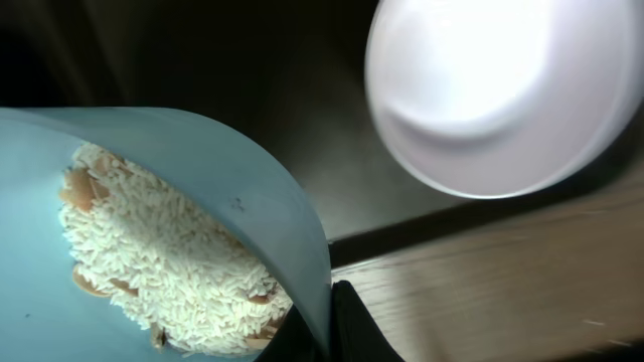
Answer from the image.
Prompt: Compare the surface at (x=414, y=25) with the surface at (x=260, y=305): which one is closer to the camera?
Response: the surface at (x=260, y=305)

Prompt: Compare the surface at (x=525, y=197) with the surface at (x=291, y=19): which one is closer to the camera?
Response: the surface at (x=291, y=19)

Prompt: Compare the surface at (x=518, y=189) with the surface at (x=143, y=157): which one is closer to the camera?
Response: the surface at (x=143, y=157)

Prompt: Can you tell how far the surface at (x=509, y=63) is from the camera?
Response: 175mm

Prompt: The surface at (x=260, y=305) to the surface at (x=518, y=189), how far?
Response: 125mm

